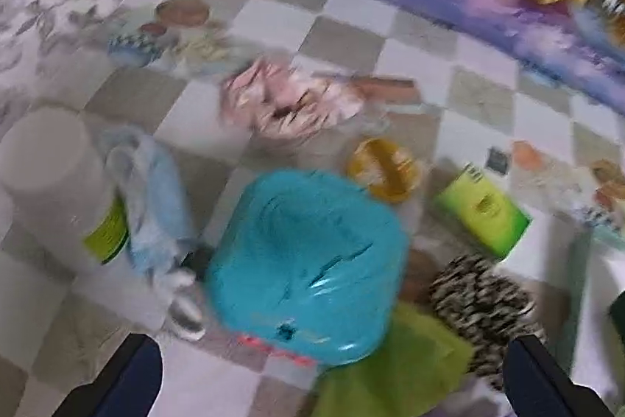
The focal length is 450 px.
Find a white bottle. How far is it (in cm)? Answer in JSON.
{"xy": [59, 181], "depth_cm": 17.8}
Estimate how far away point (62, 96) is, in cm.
31.1
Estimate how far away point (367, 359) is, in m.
0.241
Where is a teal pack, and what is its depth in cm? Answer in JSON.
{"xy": [310, 262], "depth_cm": 19.6}
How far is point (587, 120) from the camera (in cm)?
40.6
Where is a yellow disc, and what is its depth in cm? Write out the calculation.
Pixel: (383, 166)
Edge pixels: (354, 149), (415, 190)
Size in the image = √((415 - 354)² + (190 - 149)²) = 73 px
True size ≈ 5.2 cm
Depth = focal length × true size / size in the image = 450 × 5.2 / 73 = 32.1 cm
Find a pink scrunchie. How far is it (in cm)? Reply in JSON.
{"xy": [288, 100], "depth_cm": 30.9}
